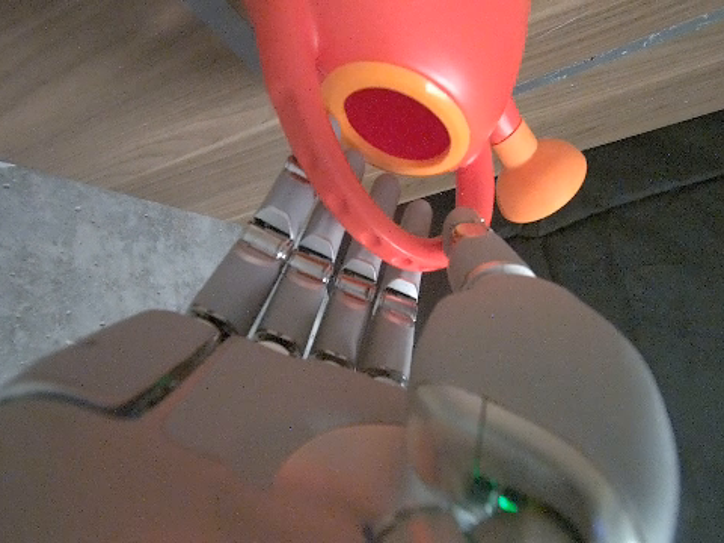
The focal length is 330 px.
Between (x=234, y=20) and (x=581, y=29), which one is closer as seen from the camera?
(x=234, y=20)

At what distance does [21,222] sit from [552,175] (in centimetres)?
37.1

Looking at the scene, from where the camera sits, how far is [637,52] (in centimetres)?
28.5

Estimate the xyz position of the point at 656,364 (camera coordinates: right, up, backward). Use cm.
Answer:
(43.8, -12.8, -48.2)

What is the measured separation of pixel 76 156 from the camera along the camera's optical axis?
10.47 inches

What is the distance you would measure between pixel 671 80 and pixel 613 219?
0.655 feet

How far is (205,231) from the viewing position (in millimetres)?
434

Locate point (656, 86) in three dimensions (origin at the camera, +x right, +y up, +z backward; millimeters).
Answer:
(311, 180, -351)

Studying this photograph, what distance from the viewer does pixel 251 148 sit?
0.307m

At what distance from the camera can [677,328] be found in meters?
0.474

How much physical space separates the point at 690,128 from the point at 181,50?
2.082 ft

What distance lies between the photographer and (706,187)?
463 mm

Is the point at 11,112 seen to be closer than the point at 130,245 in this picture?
Yes

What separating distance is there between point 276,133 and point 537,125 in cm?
29.7

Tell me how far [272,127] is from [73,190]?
0.180m

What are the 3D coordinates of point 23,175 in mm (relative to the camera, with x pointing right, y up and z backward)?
(-259, 67, -266)

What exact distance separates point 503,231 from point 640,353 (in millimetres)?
262

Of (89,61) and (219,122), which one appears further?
(219,122)

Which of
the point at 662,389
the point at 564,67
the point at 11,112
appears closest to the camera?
the point at 11,112

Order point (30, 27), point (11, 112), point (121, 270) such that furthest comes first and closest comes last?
point (121, 270) > point (11, 112) > point (30, 27)

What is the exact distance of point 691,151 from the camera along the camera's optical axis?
469 millimetres

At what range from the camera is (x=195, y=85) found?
0.221m

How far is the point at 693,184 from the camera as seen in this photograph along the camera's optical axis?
1.536 ft
